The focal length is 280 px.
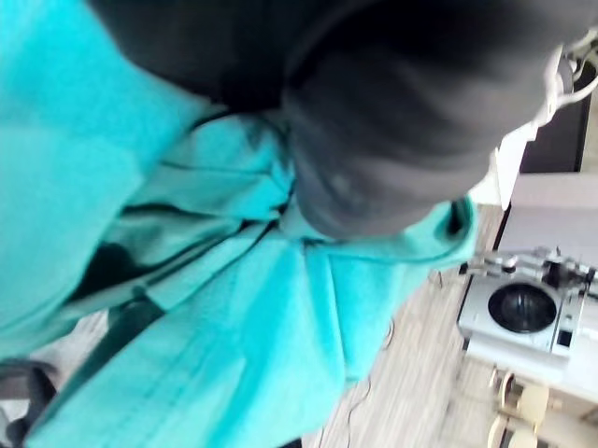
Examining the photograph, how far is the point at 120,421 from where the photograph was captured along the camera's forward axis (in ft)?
0.221

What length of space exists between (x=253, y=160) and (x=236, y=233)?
0.076 ft

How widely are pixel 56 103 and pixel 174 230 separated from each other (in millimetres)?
37

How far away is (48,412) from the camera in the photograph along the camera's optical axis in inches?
2.58

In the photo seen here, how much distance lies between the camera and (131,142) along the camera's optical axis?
2.77 inches

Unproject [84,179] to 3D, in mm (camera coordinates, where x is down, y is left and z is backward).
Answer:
(-13, 53, -67)

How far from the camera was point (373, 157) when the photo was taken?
0.209 ft

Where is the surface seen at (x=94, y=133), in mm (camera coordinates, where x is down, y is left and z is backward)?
(-23, 50, -66)

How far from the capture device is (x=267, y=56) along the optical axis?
68 millimetres

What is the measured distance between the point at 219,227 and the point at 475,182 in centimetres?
7.1

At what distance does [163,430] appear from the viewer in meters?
0.070

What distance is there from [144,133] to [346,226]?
5.9cm

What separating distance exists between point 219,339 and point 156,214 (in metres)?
0.040

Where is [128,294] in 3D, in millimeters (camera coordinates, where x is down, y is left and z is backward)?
(17, 50, -79)

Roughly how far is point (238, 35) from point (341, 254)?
0.072m

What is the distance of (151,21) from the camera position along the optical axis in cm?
6.2

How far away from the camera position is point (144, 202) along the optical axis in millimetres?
78

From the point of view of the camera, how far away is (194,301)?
0.274ft
